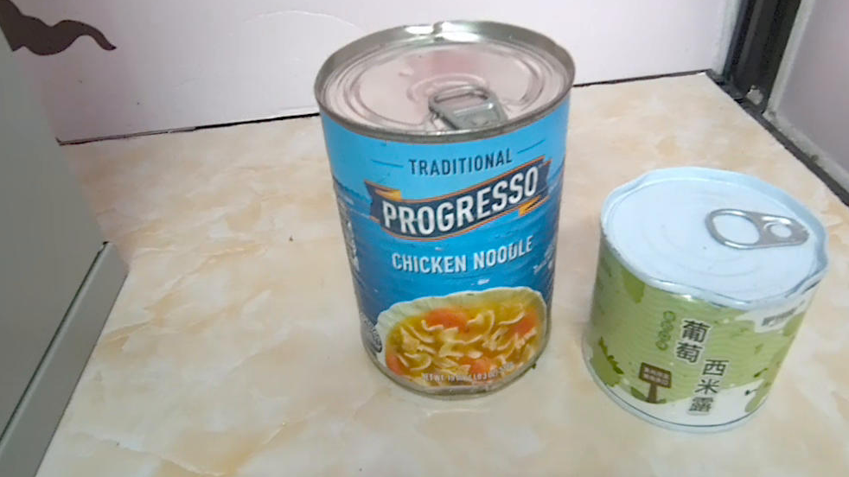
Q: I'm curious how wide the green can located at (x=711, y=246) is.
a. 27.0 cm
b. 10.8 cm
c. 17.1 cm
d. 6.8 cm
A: d
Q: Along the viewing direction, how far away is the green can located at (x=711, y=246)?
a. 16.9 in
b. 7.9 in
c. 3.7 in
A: b
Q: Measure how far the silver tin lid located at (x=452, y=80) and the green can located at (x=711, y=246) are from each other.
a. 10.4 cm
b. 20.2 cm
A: a
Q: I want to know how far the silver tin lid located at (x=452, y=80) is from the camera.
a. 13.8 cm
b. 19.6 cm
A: b
